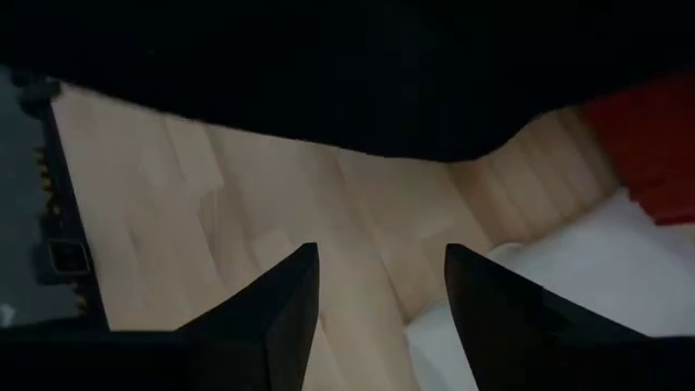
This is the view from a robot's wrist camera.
The spot at pixel (233, 225) is at a depth of 17.3 in.
In this image, the depth of the spot at pixel (220, 208) is roughly 17.5 in.
The Euclidean distance from the spot at pixel (117, 323) to the spot at pixel (541, 203) measures 20.5 in.
